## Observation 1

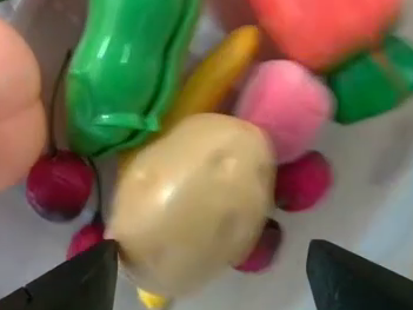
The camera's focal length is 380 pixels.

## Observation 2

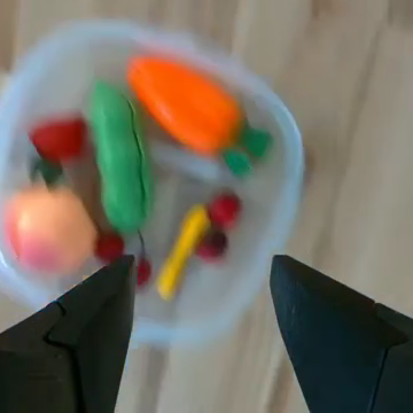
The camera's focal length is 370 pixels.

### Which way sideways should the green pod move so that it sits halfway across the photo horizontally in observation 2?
right

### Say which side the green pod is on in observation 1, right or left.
left

